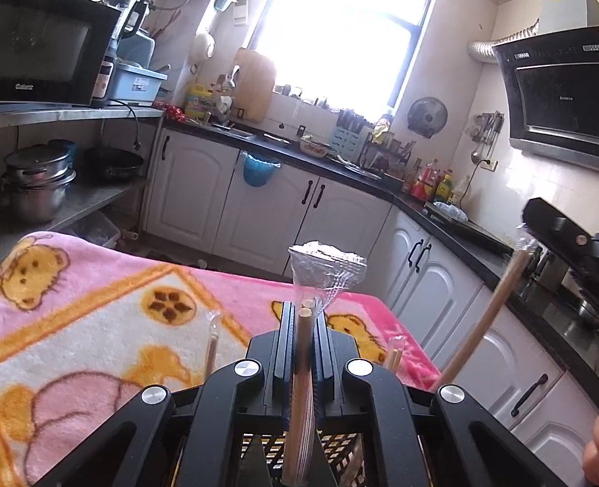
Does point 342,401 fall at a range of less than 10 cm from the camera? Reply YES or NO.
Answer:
YES.
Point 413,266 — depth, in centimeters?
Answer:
116.4 cm.
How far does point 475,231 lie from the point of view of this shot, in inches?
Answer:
41.8 in.
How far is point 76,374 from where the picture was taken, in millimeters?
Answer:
247 mm.
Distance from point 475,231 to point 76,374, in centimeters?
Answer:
128.6 cm.
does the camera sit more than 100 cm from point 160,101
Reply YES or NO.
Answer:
YES.
